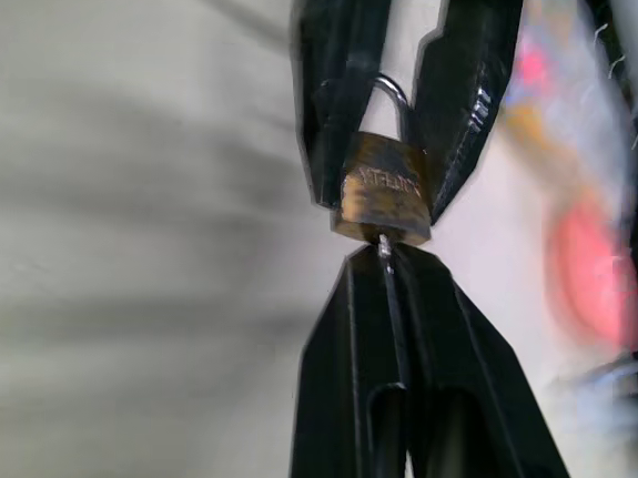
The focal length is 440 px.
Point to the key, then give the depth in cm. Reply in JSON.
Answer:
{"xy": [384, 251], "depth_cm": 8.7}

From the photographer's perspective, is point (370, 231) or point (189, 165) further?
point (189, 165)

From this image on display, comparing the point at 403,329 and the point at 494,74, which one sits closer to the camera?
the point at 403,329

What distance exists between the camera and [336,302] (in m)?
0.07

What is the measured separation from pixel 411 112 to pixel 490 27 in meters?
0.03

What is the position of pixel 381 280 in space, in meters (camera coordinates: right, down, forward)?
(0.011, 0.007, 0.077)

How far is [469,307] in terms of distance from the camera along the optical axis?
0.234 feet

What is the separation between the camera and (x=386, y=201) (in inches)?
3.61

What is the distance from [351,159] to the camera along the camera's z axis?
9.2cm

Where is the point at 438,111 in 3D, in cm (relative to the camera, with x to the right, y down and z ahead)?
(2.9, -3.1, 10.4)

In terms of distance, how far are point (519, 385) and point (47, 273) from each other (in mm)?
130

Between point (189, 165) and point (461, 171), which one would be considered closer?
point (461, 171)

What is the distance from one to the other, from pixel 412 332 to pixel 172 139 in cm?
13.8

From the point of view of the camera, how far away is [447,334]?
0.215 feet

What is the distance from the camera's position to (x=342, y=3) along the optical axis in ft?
0.27

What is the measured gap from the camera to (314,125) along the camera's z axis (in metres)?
0.09

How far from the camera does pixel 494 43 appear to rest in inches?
3.83
